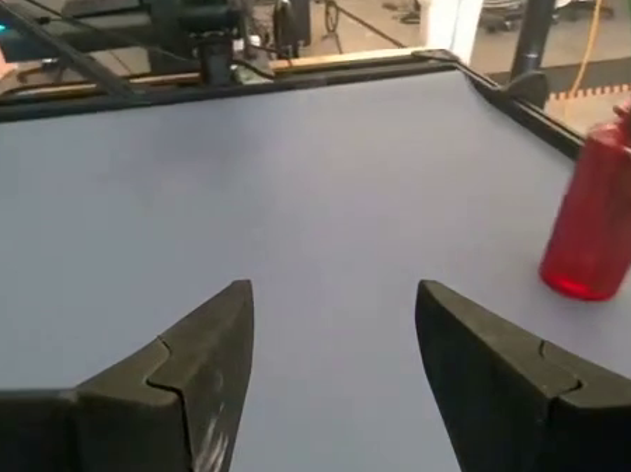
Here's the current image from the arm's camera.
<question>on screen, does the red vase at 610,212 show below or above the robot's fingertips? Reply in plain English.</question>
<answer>In the picture, the red vase at 610,212 is above the robot's fingertips.</answer>
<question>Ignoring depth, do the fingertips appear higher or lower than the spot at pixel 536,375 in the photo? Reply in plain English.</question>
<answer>The fingertips are higher in the photo.</answer>
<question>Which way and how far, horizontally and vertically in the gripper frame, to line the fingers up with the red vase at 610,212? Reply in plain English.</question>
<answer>You'd move 18.4 cm right and 3.4 cm down.</answer>
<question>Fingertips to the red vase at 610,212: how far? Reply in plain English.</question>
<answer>Roughly 25.0 cm.</answer>
